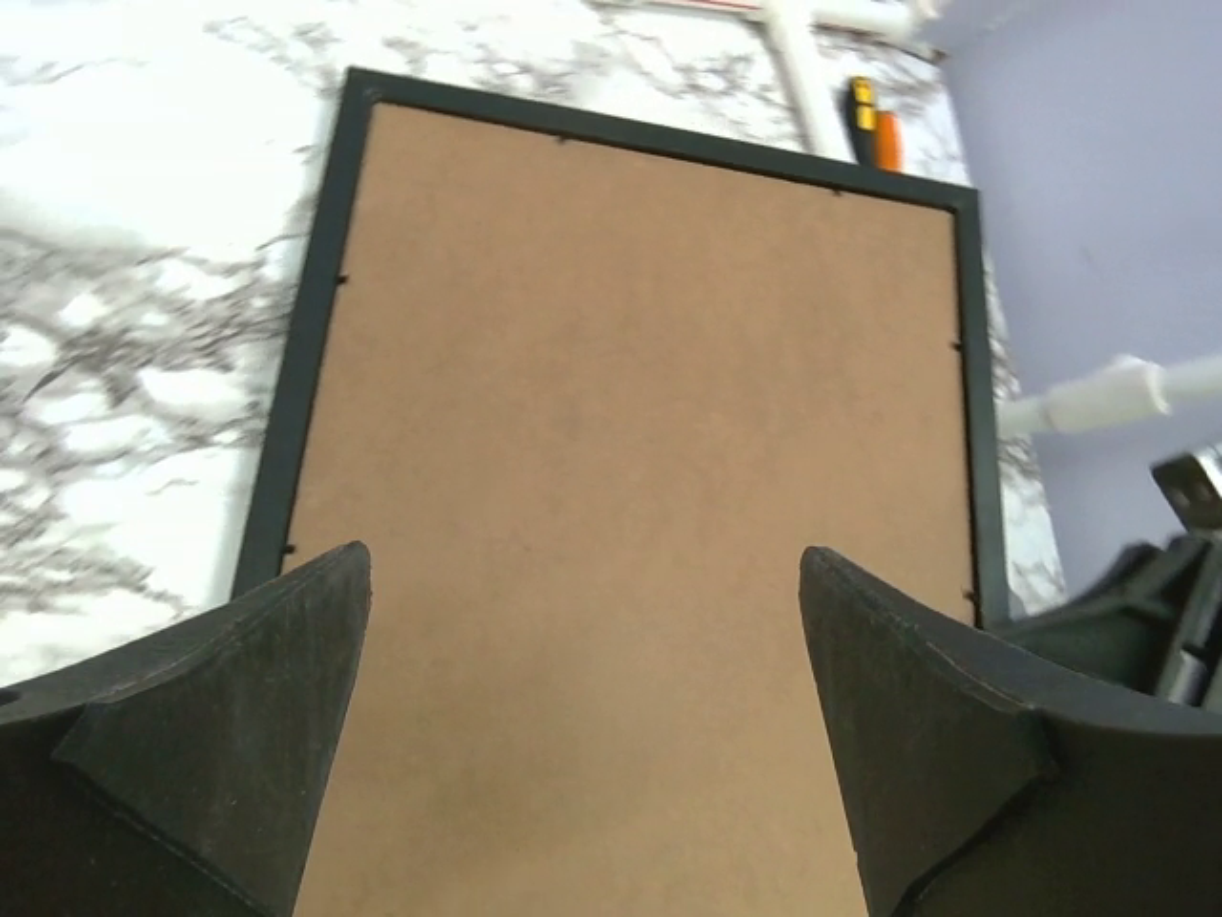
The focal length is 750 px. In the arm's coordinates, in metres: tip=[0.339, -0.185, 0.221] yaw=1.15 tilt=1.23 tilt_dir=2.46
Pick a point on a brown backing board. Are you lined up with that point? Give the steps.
Brown backing board: at (621, 377)
Going straight down, the gripper lands at: (305, 622)
Error right in the image ≈ 0.108 m
Error up in the image ≈ 0.112 m
Image right, in the arm's axes = (cos(yaw), sin(yaw)) = (cos(1.15), sin(1.15)) = (0.408, 0.913)
Image up, in the arm's axes = (-sin(yaw), cos(yaw)) = (-0.913, 0.408)
Move = error right × image right + error up × image up = 0.108 × (0.408, 0.913) + 0.112 × (-0.913, 0.408) = (-0.058, 0.144) m
New position = tip + move = (0.339, -0.185) + (-0.058, 0.144) = (0.281, -0.041) m
Distance to move = √((-0.058)² + 0.144²) = 0.155 m
Lined up (within 0.02 m)? 0.155 ≥ 0.02, so no
